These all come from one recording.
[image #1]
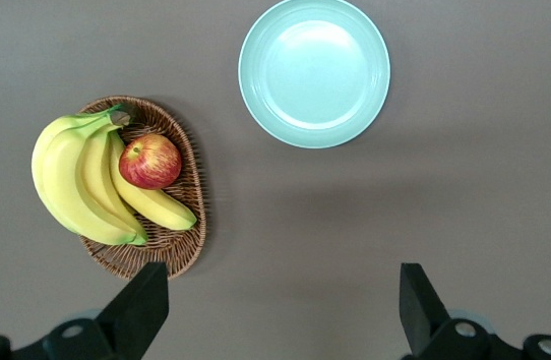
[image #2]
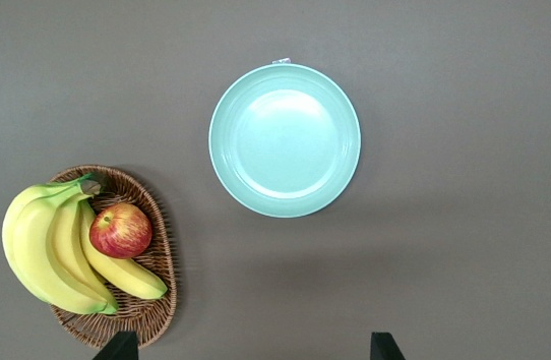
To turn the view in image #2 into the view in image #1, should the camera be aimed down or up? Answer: down
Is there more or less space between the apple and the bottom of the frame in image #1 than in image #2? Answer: more
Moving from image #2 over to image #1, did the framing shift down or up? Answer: down
